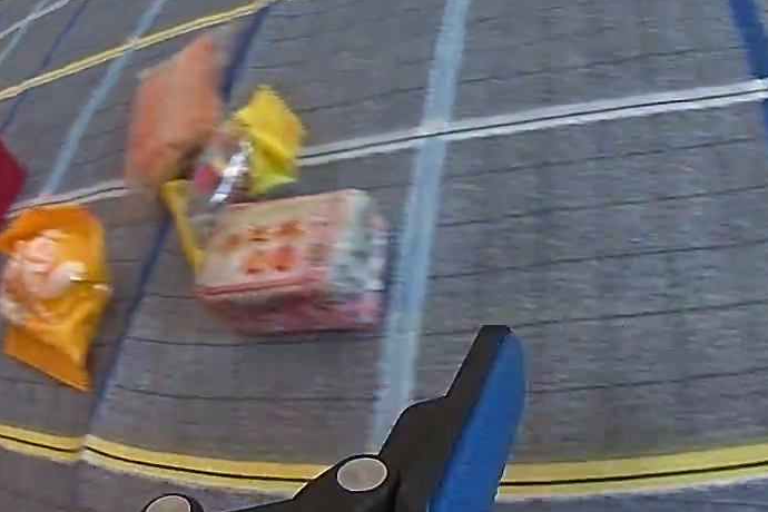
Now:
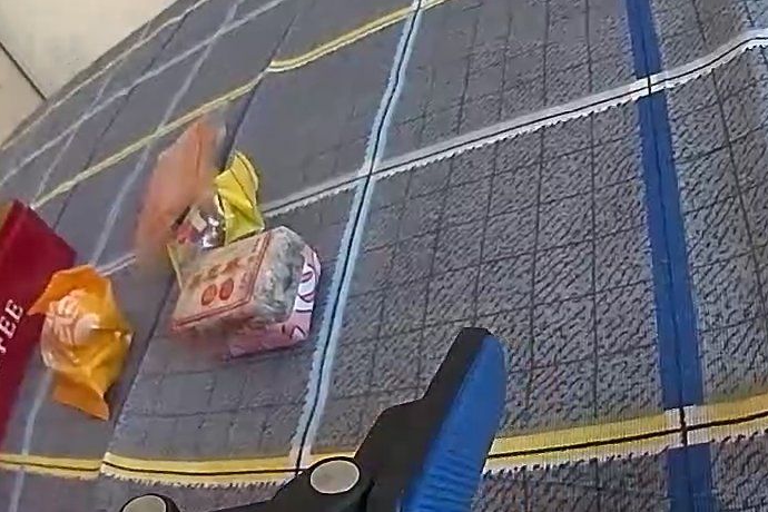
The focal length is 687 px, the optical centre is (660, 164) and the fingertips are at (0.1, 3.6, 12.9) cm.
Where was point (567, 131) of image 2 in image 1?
[685, 122]
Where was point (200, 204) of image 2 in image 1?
[222, 143]
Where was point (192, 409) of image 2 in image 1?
[212, 391]
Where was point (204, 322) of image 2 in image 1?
[249, 295]
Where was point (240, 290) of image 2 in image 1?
[305, 262]
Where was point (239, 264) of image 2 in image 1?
[299, 229]
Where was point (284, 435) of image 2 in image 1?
[353, 437]
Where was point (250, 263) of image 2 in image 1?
[315, 229]
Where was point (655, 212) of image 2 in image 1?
out of view
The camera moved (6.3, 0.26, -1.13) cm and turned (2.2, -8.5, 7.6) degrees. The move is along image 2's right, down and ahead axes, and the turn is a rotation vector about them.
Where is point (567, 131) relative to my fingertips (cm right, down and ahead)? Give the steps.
In image 1: (685, 122)
Lens distortion: small
Without the rotation = (685, 122) rotated by (-2.2, 8.5, -7.6) degrees = (784, 138)
Parallax in x = 784 - 567 = 217 px
Pixels from centre = 784 - 660 = 124 px
Depth = (focal length * move right - pixels from centre * move ahead) / parallax = (687 * 6.3 - 124 * (-1.13)) / 217 = (4328.1 - (-140.12)) / 217 = 4468.22 / 217 = 20.6 cm
Right of the camera = (x - centre x) * depth / focal length = (567 - 660) * 20.6 / 687 = -2.8 cm
Down from the camera = (y - centre y) * depth / focal length = (131 - 164) * 20.6 / 687 = -1.0 cm
From the fingertips = (right, down, depth) - fingertips = (-2.8, -1.0, 20.6) - (0.1, 3.6, 12.9) = (-2.9, -4.6, 7.7) cm
Between the fingers? no
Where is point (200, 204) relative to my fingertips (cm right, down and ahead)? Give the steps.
In image 1: (222, 143)
Lens distortion: too large to triangulate
Depth by eye: about 21.4 cm
Right of the camera: about -17.1 cm
Down from the camera: about 1.5 cm
From the fingertips = (right, down, depth) - fingertips = (-17.1, 1.5, 21.4) - (0.1, 3.6, 12.9) = (-17.2, -2.1, 8.5) cm
Between the fingers? no
